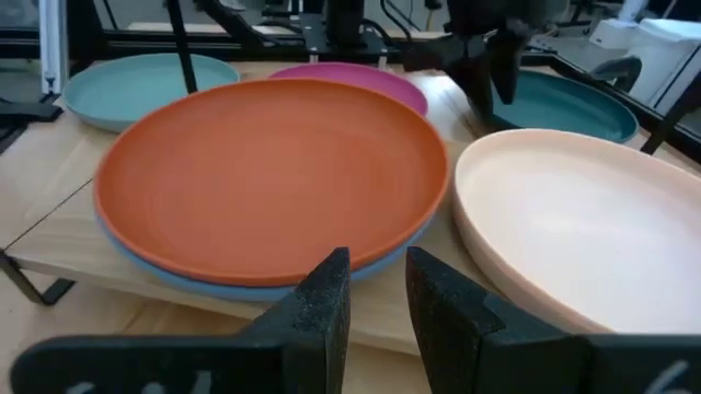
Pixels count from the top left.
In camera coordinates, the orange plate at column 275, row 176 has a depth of 9.2 inches.
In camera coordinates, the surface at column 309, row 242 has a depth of 7.6 inches.
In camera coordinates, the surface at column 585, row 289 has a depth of 7.5 inches.
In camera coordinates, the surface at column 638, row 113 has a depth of 18.6 inches.
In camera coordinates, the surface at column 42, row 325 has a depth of 7.9 inches.
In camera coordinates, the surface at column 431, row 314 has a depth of 3.4 inches.
